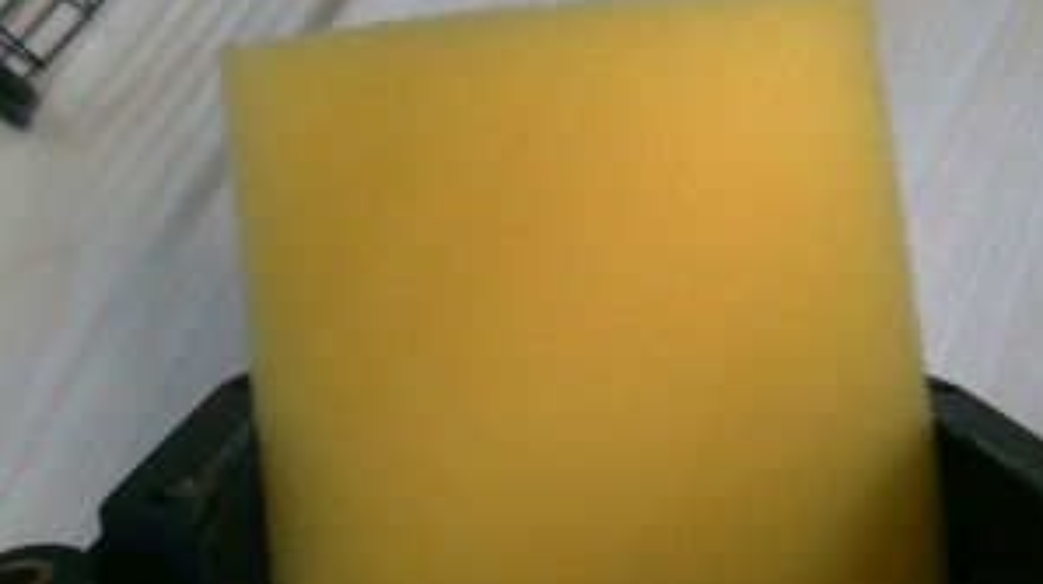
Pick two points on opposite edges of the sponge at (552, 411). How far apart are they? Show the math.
Actual size ~ 6.8 cm
Endpoints: (263, 442), (920, 372)
Size in the image = sqrt((920 - 263)**2 + (442 - 372)**2) = 661 px
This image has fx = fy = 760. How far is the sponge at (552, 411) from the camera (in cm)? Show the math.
Distance from the camera = focal length * actual size / size in the image = 760 * 6.8 / 661 = 7.8 cm
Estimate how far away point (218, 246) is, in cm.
14.0
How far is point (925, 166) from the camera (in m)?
0.149
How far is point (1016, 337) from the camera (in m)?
0.147
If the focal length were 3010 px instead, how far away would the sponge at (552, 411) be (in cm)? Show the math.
Distance from the camera = focal length * actual size / size in the image = 3010 * 6.8 / 661 = 31.0 cm
